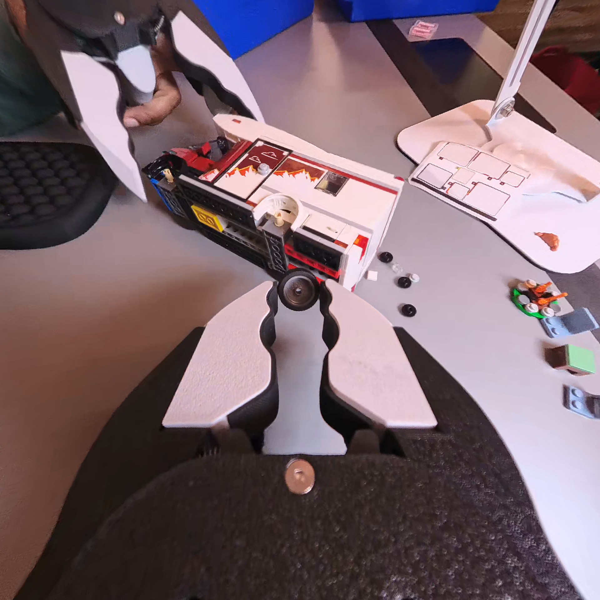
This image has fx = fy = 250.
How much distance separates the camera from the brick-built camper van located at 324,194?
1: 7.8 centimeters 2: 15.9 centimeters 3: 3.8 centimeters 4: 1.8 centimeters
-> 2
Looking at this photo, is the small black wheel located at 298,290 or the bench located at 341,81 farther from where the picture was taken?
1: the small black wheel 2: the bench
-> 2
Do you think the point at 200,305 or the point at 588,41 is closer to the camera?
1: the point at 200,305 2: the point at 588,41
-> 1
